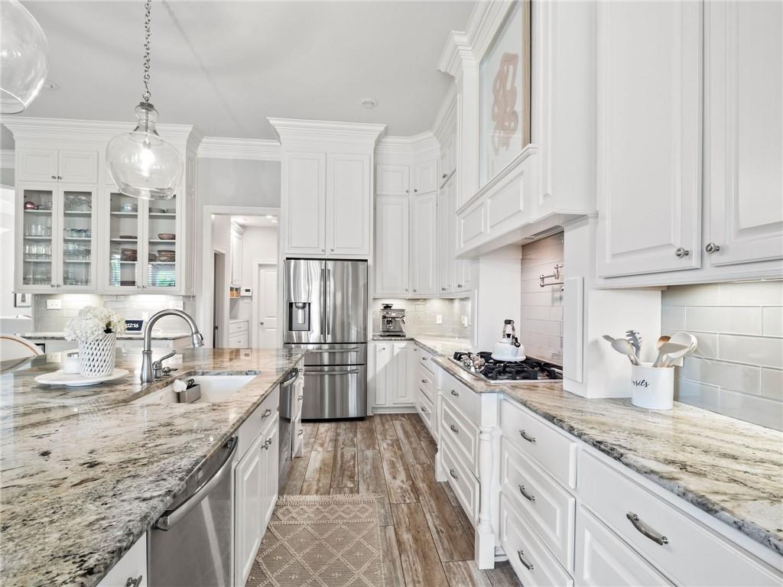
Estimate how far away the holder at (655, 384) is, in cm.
152.5
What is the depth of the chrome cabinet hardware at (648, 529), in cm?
94.2
